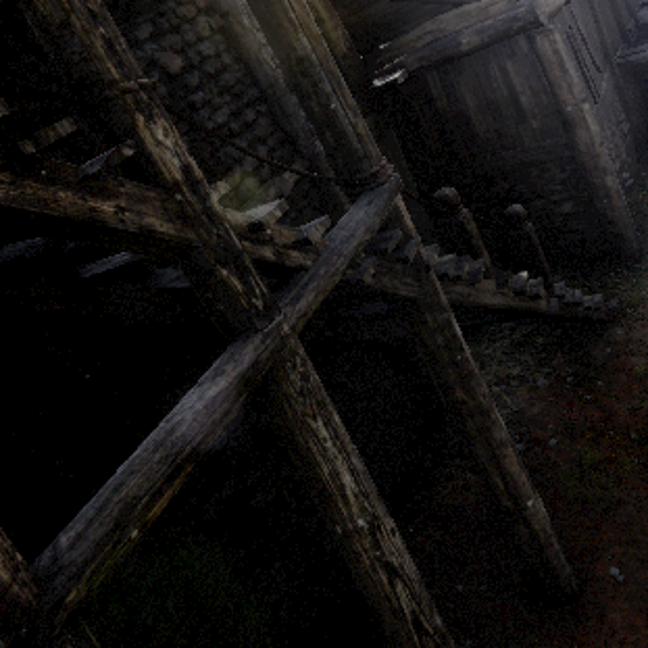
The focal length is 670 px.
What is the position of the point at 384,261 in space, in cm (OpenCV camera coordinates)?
(48, -55, 582)

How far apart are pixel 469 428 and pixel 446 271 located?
1599 millimetres

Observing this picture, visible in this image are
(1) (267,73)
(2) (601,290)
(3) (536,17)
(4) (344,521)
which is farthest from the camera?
(2) (601,290)

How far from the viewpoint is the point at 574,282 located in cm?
1344

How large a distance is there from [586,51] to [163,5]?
1075 cm

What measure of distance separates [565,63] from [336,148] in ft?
27.5

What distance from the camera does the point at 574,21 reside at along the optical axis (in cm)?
1456

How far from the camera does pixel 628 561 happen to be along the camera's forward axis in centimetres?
819

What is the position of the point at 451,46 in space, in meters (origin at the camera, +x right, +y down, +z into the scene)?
(2.33, -5.30, 12.92)

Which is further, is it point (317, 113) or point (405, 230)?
point (405, 230)

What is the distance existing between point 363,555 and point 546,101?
415 inches

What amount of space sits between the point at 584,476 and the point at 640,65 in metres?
14.7

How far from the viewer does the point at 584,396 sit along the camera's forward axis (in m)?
10.8

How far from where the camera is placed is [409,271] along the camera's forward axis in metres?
6.19

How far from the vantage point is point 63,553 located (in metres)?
2.85

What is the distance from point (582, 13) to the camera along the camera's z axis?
15423 mm

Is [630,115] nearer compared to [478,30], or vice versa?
[478,30]

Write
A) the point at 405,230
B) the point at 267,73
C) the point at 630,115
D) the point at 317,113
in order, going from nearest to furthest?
the point at 317,113, the point at 405,230, the point at 267,73, the point at 630,115

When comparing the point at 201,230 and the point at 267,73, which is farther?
the point at 267,73

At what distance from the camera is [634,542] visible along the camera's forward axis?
8366mm

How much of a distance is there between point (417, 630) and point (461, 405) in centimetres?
234

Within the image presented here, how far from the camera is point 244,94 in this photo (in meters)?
8.32

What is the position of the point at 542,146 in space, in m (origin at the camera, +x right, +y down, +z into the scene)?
(4.04, -3.40, 13.23)
